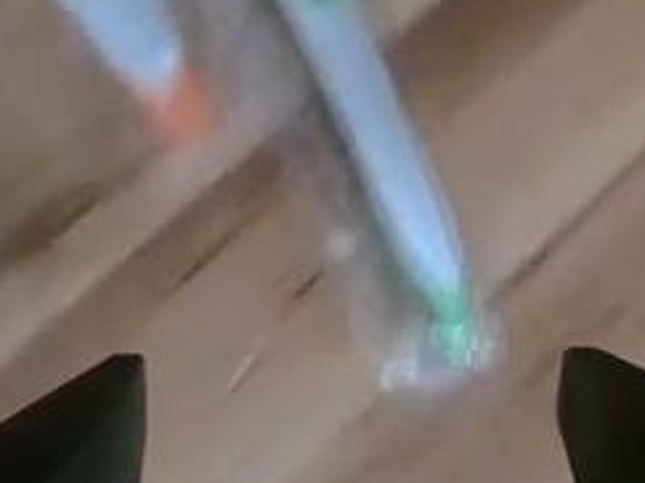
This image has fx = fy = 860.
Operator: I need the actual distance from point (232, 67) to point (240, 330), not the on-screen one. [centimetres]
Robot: around 3.8 centimetres
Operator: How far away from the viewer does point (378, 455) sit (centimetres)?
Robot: around 13.9 centimetres
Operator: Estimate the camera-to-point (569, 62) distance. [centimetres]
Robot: around 14.0 centimetres
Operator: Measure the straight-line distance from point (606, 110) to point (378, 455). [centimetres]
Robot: around 6.8 centimetres
